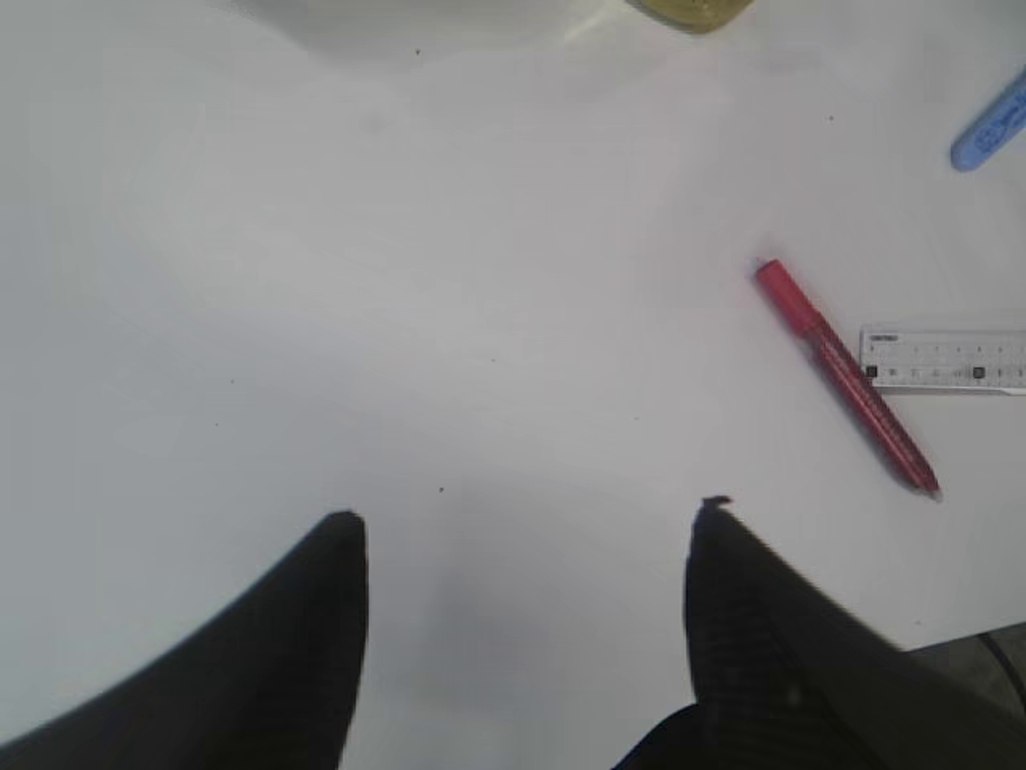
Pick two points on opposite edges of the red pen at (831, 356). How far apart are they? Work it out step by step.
Real span ≈ 13.0 cm
Endpoints: (764, 265), (933, 496)
Span in pixels = √((933 - 764)² + (496 - 265)²) = 286 px
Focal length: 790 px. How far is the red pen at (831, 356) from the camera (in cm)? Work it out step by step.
Depth = focal length · real span / span in pixels = 790 · 13.0 / 286 = 35.9 cm
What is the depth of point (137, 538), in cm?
30.6
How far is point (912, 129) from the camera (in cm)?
36.3
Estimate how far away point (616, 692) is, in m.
0.339
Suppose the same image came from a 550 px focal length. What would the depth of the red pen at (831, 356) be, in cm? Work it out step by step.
Depth = focal length · real span / span in pixels = 550 · 13.0 / 286 = 25.0 cm
